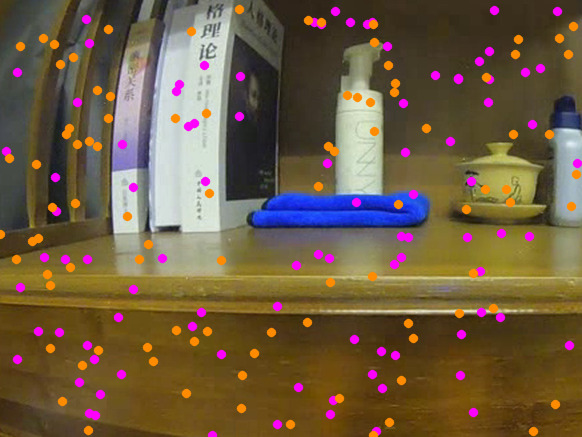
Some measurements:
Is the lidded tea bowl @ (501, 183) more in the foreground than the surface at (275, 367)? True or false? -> false
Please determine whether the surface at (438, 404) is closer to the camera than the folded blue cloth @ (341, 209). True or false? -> true
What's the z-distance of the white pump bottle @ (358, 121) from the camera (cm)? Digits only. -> 38.5
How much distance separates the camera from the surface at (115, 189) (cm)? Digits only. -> 38.9
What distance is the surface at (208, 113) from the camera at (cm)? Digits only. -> 34.6
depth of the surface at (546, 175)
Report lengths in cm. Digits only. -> 36.3
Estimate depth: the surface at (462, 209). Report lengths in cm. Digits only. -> 37.1
